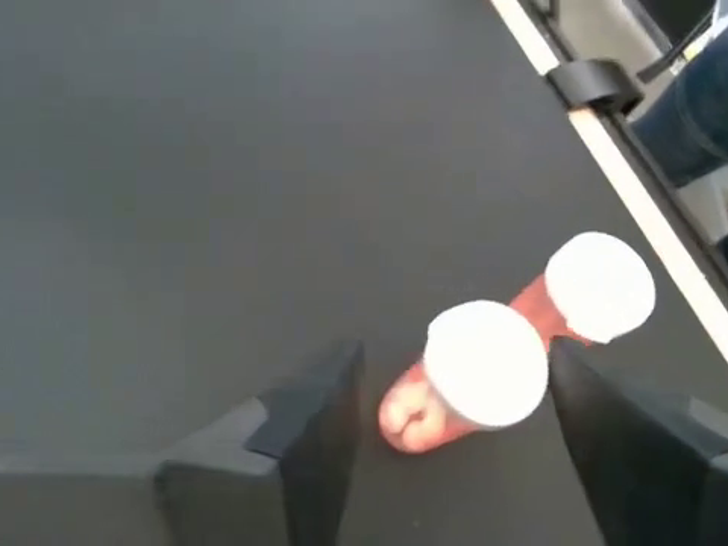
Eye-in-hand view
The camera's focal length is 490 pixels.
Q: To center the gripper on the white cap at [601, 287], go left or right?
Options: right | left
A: right
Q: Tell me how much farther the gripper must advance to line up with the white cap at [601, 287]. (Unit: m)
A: 0.015 m.
